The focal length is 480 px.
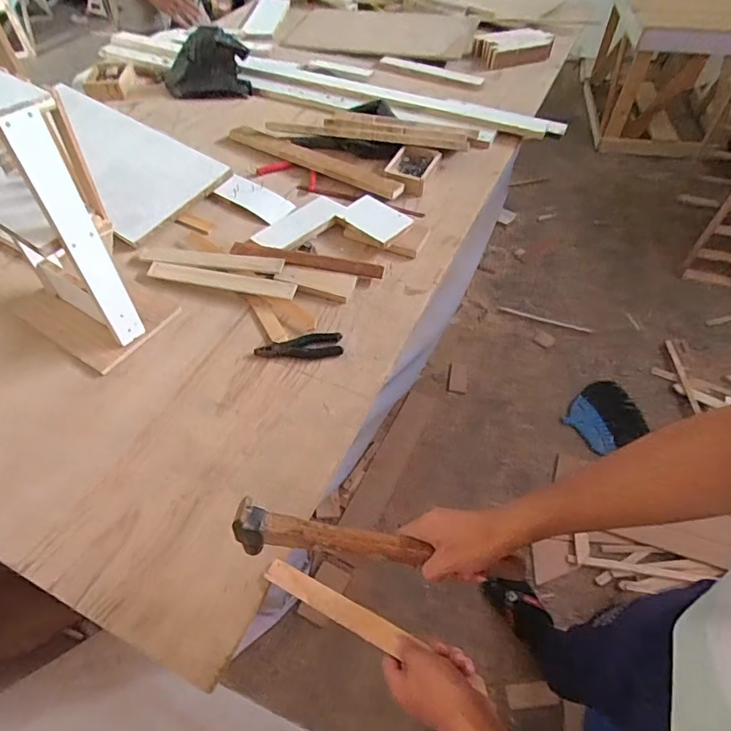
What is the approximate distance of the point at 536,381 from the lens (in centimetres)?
168.1

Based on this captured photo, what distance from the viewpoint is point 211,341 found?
84.4 centimetres

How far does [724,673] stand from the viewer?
319mm

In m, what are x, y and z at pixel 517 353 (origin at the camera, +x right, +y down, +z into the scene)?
(0.553, -0.042, 1.742)

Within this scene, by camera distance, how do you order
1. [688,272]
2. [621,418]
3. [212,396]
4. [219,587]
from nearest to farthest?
1. [219,587]
2. [212,396]
3. [621,418]
4. [688,272]

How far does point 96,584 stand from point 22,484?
0.200 meters

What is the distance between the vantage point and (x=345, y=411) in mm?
746

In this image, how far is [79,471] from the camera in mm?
685

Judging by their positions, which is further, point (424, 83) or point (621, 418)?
point (621, 418)

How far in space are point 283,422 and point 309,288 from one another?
272mm

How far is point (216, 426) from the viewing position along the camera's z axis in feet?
2.404

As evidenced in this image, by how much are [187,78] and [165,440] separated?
1.156 meters

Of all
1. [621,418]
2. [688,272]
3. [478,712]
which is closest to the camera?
[478,712]

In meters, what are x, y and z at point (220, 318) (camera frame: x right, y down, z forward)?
(-0.262, -0.085, 0.867)

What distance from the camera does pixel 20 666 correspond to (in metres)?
1.041

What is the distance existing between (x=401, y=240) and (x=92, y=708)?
1137 millimetres

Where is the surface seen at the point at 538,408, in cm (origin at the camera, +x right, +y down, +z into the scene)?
(58.5, 14.5, 162.0)

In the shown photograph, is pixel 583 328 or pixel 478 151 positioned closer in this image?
pixel 478 151

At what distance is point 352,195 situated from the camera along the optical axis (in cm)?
106.5

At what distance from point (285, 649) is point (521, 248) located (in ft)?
5.698

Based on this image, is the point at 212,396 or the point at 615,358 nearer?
the point at 212,396

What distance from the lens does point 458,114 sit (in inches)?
49.33

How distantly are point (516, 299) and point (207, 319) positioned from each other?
1371 millimetres
